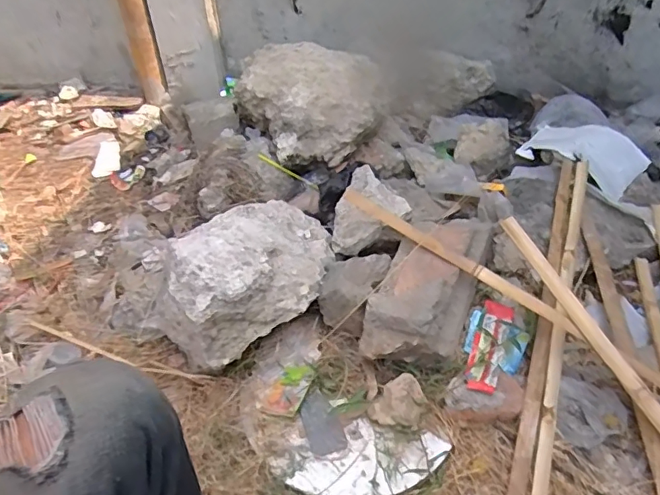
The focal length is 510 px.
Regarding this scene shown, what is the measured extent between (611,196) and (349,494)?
2.890ft

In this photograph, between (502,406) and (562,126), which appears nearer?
(502,406)

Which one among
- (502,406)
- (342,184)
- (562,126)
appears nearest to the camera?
(502,406)

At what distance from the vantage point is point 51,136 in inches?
57.09

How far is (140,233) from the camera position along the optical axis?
1200 millimetres

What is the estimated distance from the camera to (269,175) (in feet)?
3.966

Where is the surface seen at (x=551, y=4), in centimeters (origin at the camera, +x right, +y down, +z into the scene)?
(57.2, -62.8, 132.8)

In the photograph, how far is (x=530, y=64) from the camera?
143.0cm

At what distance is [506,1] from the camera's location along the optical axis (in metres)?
1.328

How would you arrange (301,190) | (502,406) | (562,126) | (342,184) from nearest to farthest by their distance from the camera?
1. (502,406)
2. (342,184)
3. (301,190)
4. (562,126)

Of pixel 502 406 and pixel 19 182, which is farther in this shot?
pixel 19 182

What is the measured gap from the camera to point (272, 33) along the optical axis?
60.13 inches

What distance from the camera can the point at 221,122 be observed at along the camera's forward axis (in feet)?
4.596

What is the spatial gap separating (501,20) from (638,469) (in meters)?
1.104

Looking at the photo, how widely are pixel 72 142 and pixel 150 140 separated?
0.734 feet

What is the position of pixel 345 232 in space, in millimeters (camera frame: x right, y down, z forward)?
(31, -30, 1030)

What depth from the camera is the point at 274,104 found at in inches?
48.92

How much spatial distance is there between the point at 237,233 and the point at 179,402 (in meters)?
0.320

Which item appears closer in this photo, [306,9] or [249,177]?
[249,177]

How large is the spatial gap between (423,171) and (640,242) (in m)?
0.484

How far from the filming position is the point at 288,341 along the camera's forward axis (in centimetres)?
99.4

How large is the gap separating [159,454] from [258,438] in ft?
1.620

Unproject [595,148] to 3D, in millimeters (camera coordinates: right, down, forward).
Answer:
(639, -237, 1237)
